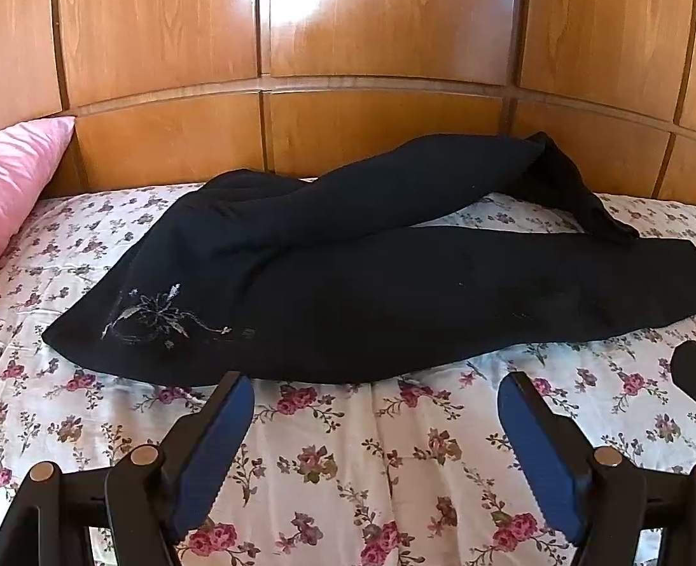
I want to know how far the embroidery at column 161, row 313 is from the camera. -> 30.8 centimeters
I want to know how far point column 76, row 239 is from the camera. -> 45.7 centimeters
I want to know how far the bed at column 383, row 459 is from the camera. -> 23.7 centimeters
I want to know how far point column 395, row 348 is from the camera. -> 30.8 centimeters
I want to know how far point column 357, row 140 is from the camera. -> 57.6 centimeters
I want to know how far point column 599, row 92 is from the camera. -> 49.1 centimeters
